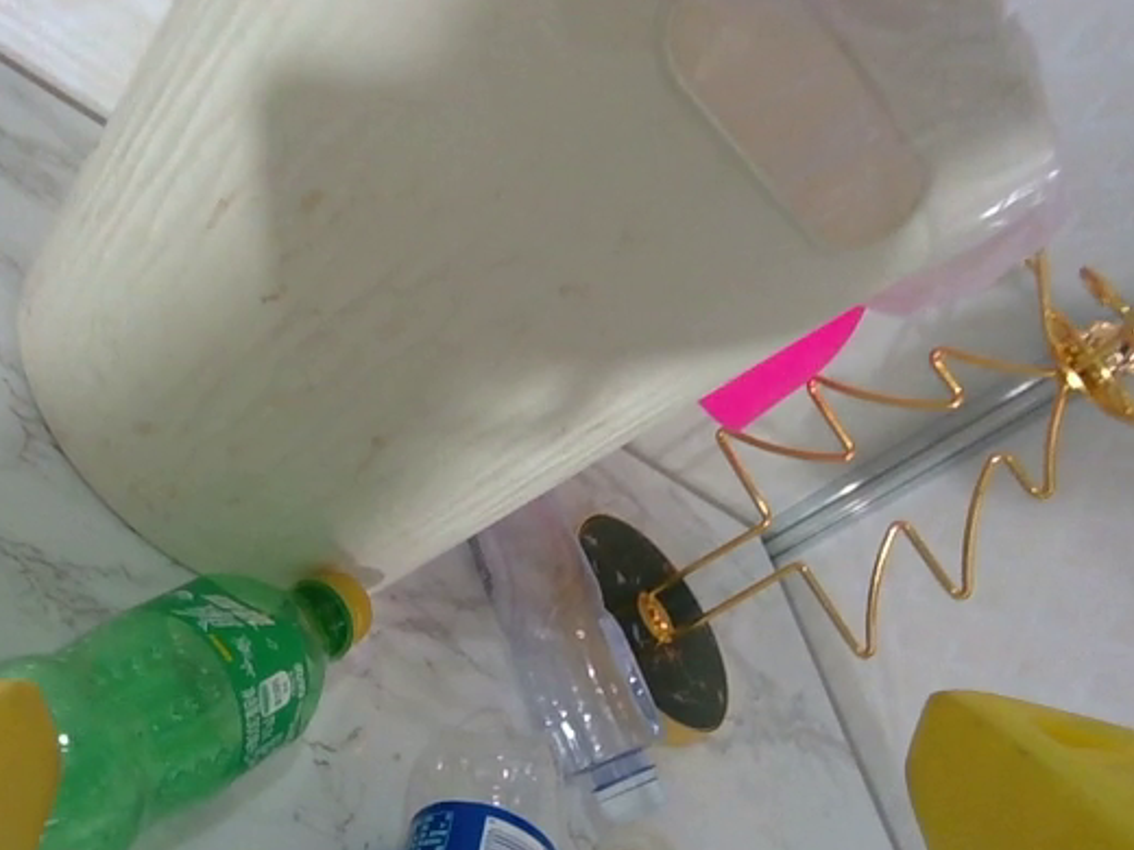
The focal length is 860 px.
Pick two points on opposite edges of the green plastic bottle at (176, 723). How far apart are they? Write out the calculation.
Real size ≈ 5.7 cm
Opposite edges: (129, 612), (208, 796)
Size in the image = √((208 − 129)² + (796 − 612)²) = 200 px
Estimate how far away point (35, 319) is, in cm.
31.7
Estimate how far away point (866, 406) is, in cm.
75.4
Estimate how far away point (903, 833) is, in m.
0.693
